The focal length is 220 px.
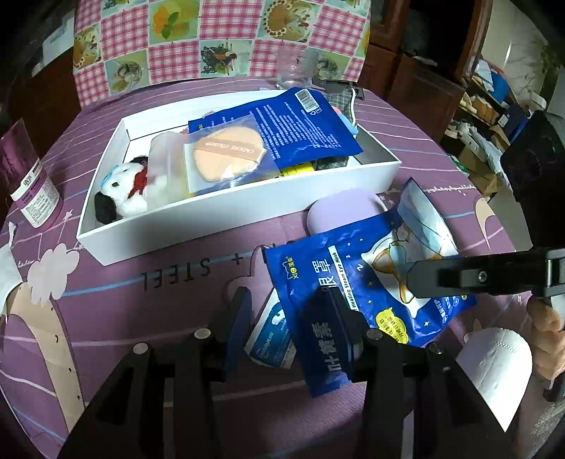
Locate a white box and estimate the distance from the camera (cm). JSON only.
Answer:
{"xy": [246, 209], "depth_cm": 14.3}

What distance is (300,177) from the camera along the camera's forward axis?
137 millimetres

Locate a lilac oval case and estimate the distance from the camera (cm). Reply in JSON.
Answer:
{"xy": [342, 212], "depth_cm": 15.4}

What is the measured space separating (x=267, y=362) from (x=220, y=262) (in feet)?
0.233

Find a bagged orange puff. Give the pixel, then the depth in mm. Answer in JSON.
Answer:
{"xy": [226, 155], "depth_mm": 135}

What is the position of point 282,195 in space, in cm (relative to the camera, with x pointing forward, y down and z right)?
(14.6, -2.8, -0.3)

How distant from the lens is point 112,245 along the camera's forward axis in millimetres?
111

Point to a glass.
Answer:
(297,71)

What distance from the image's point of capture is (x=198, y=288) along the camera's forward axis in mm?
127

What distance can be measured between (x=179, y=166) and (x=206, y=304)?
0.096 m

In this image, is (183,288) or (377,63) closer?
(183,288)

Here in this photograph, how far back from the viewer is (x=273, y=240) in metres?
0.154

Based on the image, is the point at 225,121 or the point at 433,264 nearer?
the point at 433,264

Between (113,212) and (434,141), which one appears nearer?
(113,212)

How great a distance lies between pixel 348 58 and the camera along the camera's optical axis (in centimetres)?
39.5

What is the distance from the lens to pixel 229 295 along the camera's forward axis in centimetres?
12.7

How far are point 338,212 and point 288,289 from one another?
6.7 centimetres

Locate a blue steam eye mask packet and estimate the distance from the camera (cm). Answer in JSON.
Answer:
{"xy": [367, 293], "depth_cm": 12.8}

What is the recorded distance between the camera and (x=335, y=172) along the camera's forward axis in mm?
146

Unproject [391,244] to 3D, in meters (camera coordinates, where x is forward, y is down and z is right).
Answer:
(0.136, 0.005, 0.071)

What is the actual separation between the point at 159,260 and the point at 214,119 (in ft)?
0.426

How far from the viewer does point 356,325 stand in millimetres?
83

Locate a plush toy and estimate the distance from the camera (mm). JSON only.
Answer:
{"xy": [119, 191], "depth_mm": 123}
